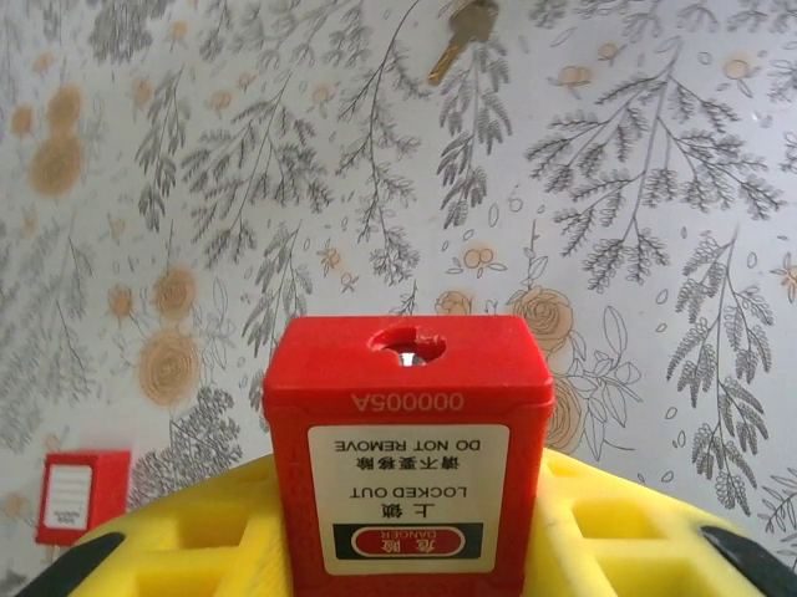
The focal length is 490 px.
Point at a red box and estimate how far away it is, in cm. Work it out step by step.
Location: (407, 465)
Edge pixels: (274, 456), (541, 456)
Size in pixels = 541 - 274 = 267 px
Real size ≈ 3.6 cm
Distance = focal length * real size / size in pixels = 490 * 3.6 / 267 = 6.6 cm
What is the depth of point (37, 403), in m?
0.288
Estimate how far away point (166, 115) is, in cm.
30.3
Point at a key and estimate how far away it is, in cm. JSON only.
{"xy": [471, 24], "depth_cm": 25.3}
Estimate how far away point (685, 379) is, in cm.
19.4
